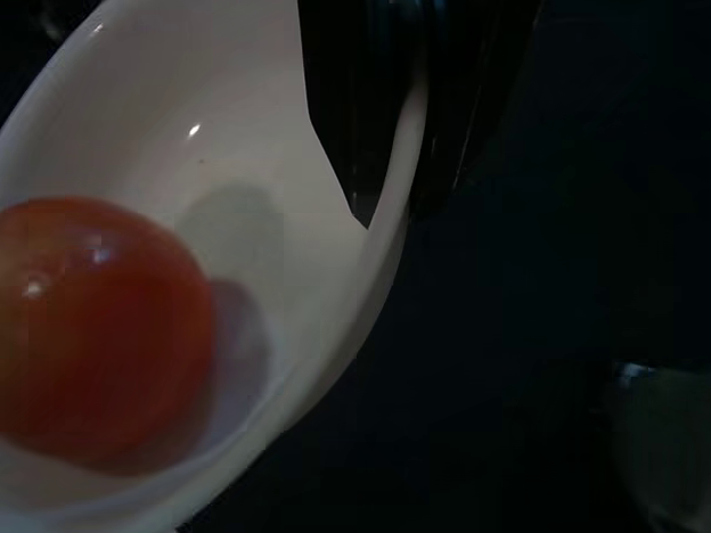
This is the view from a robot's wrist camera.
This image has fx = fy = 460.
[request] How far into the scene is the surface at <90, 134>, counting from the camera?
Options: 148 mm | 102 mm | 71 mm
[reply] 148 mm
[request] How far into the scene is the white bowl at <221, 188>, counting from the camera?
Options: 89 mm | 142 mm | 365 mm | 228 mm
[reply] 142 mm
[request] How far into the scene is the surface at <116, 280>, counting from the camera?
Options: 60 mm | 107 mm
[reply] 107 mm
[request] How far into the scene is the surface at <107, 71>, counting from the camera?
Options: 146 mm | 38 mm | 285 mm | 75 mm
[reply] 146 mm
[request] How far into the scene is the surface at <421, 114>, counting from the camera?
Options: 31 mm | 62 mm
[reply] 62 mm
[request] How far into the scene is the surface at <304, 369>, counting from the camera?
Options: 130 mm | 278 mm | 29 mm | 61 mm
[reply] 61 mm
